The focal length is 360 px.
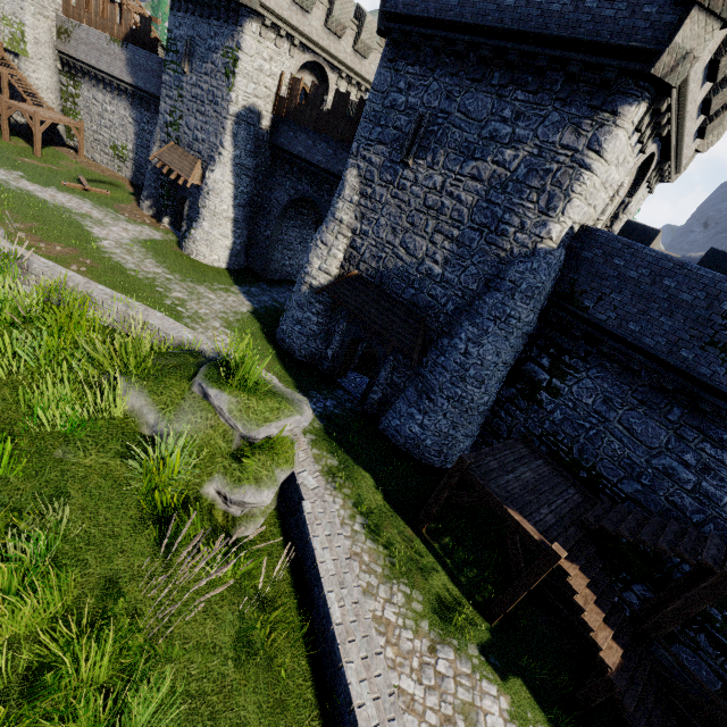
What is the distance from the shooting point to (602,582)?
9.28 metres

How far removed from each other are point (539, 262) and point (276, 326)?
14.1 meters

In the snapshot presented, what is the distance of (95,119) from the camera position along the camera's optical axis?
3294 cm

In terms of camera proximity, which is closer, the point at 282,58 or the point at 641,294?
the point at 641,294

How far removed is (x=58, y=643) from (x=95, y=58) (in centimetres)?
4363

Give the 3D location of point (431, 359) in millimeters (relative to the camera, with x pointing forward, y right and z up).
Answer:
(14344, 2667, 157)

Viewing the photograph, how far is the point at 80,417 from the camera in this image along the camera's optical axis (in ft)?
16.7

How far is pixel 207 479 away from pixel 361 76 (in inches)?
1147

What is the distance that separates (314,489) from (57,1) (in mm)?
48030

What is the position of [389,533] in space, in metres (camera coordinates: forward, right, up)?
(11.30, 0.79, -5.28)

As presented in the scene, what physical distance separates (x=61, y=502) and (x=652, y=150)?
1844cm

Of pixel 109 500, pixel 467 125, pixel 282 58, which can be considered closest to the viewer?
pixel 109 500

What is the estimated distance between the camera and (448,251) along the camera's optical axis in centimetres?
1373

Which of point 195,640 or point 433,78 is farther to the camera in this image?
point 433,78

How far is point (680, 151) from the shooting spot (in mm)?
14172

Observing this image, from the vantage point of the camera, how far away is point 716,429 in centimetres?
1030

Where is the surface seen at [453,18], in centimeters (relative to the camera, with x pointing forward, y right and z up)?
(1196, 297, 1134)

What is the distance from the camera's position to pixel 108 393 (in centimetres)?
546

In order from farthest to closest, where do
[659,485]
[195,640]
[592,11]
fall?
1. [659,485]
2. [592,11]
3. [195,640]

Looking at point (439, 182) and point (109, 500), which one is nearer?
point (109, 500)

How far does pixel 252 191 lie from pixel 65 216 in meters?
11.6

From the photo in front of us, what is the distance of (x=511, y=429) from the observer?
48.5 ft

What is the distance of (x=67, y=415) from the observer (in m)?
5.02
